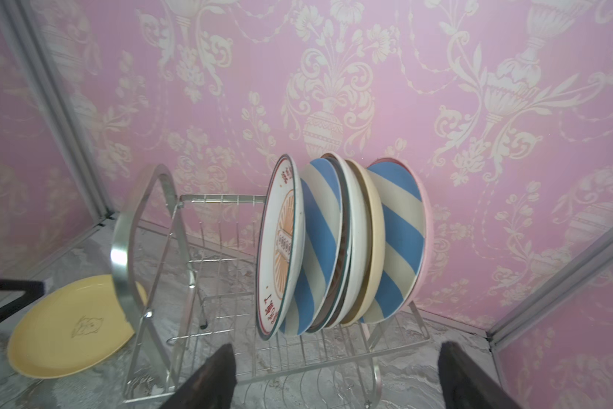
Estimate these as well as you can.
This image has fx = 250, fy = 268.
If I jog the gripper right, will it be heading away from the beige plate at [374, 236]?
no
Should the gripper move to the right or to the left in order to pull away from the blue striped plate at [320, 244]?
right
